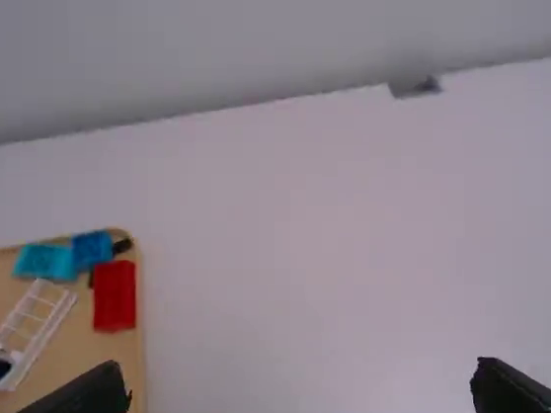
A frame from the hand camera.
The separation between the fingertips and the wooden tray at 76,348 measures 34.1 cm.
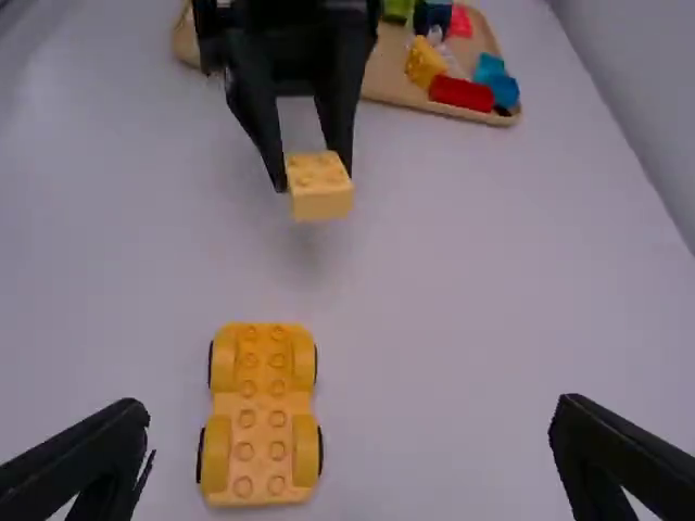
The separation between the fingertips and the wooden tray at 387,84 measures 43.6 cm.
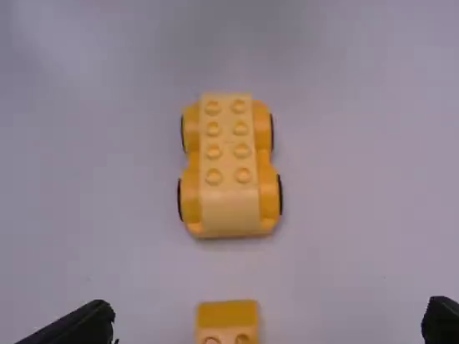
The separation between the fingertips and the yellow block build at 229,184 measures 9.7 cm.
